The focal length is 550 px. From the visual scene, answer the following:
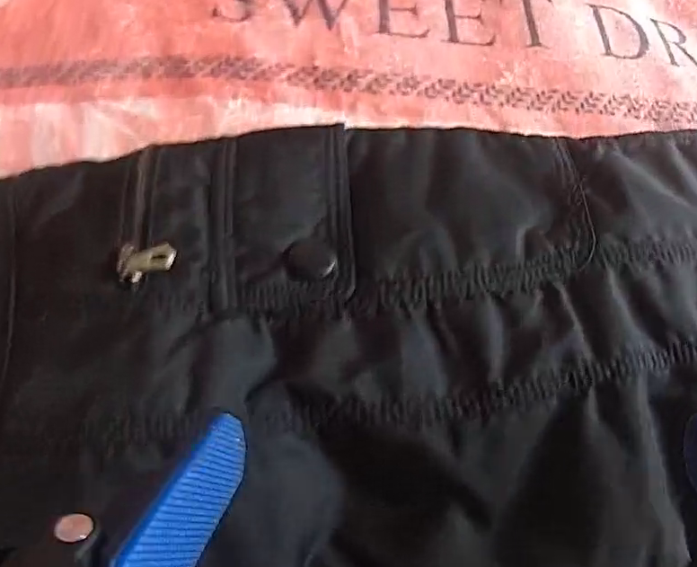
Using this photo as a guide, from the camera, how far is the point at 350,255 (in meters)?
0.20

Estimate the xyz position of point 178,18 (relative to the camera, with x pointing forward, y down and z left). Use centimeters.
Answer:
(26.9, -14.1, 10.0)

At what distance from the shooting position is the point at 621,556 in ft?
0.55

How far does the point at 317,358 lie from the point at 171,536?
10.8cm

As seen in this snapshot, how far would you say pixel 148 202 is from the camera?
0.21 meters

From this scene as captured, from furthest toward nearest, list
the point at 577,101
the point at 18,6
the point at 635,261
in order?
the point at 18,6, the point at 577,101, the point at 635,261

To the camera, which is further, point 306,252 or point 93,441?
point 306,252

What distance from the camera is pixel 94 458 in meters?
0.16

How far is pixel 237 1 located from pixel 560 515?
0.950 feet

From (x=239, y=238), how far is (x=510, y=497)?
135 mm

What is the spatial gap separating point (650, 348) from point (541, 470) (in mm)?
62

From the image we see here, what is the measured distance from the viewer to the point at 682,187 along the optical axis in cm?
20.9

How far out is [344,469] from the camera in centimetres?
18.1

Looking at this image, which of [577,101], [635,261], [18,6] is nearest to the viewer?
[635,261]

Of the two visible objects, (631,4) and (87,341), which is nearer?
(87,341)

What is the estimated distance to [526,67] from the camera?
25.6 centimetres

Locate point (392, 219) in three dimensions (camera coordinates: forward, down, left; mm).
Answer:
(209, -24, -17)

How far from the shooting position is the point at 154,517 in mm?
82

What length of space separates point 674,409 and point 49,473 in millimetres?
225

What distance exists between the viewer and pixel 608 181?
0.690 ft

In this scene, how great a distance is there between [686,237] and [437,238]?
0.11 metres

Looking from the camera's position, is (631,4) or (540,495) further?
(631,4)

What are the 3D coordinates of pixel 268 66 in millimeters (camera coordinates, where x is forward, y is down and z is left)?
(257, -105, 43)
